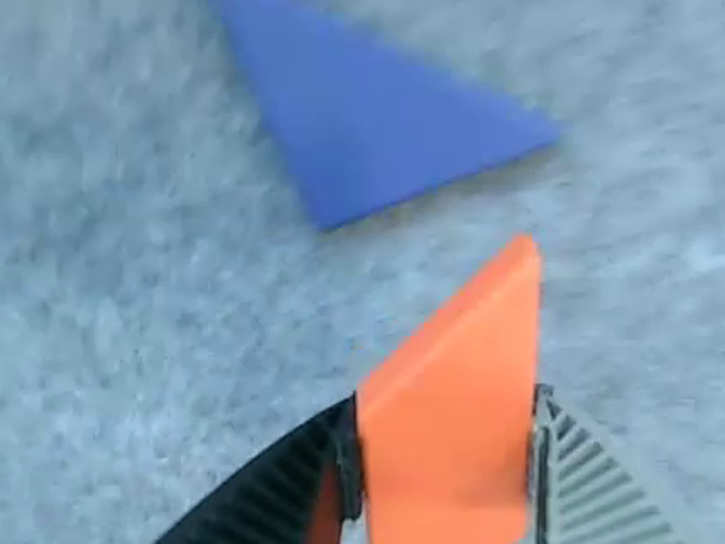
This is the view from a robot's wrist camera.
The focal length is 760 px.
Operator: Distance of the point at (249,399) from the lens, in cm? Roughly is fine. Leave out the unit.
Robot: 16
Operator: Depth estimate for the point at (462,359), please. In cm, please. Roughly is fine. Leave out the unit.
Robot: 12
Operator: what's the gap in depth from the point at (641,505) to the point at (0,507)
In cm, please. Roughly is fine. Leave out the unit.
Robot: 9
